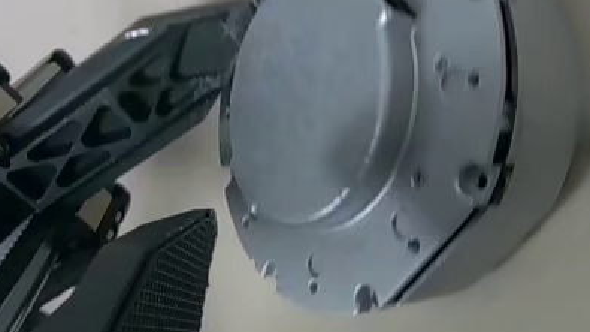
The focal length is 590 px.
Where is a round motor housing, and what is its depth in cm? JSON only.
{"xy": [401, 117], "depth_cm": 11.2}
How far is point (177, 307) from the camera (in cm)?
8.1
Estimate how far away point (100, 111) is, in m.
0.151
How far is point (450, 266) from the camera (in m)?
0.115
